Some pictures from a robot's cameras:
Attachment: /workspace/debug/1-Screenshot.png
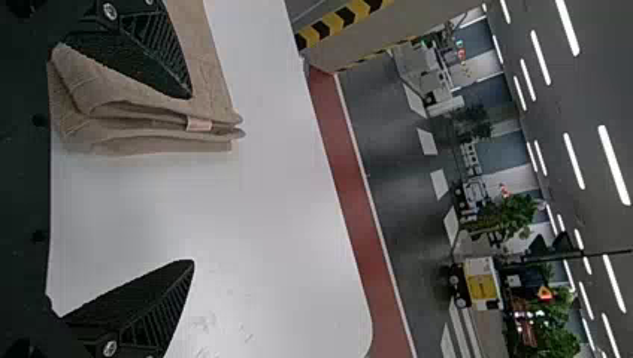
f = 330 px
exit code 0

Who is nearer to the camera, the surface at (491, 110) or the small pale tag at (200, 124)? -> the small pale tag at (200, 124)
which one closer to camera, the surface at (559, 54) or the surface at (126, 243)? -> the surface at (126, 243)
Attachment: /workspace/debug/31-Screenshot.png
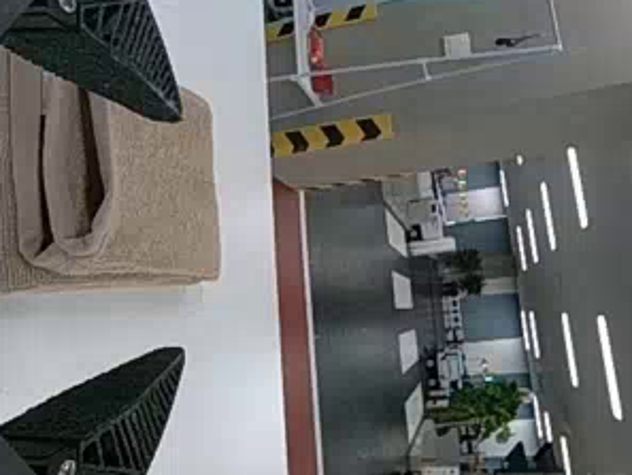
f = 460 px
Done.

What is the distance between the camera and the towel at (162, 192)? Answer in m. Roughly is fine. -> roughly 0.4 metres
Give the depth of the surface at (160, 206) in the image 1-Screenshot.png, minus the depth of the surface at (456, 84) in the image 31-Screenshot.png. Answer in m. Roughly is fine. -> -1.9 metres
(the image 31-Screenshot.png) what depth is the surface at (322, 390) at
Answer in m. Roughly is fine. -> roughly 3.3 metres
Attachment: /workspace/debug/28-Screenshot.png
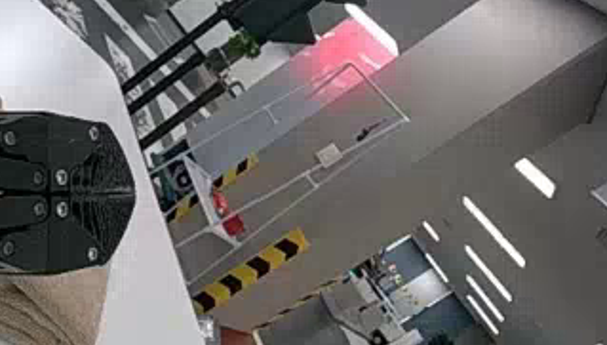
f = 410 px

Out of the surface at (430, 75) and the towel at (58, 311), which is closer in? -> the towel at (58, 311)
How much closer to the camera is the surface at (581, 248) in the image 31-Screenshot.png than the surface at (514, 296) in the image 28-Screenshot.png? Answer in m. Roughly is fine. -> 1.2 metres
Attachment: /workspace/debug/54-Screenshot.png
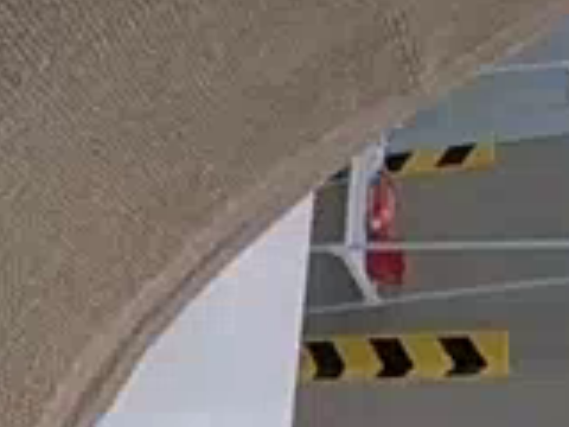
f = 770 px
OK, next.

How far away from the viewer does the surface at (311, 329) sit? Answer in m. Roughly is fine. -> roughly 2.2 metres
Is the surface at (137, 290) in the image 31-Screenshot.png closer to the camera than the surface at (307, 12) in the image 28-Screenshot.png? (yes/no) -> yes
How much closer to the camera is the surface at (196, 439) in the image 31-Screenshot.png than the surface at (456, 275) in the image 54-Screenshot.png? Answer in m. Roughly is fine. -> 1.7 metres
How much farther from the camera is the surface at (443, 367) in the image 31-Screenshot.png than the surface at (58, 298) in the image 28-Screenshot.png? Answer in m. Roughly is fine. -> 8.8 metres
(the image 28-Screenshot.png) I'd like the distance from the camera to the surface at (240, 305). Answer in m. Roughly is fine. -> roughly 2.5 metres
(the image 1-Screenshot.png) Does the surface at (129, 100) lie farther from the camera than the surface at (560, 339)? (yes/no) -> no
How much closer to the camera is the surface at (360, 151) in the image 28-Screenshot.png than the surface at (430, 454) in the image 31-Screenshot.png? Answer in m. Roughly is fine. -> 4.7 metres
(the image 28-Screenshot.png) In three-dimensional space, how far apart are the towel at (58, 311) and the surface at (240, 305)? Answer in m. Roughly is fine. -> roughly 2.3 metres
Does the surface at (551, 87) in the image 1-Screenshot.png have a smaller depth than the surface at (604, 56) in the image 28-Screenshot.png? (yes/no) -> no
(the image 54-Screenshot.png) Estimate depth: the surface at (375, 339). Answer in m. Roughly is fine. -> roughly 2.1 metres
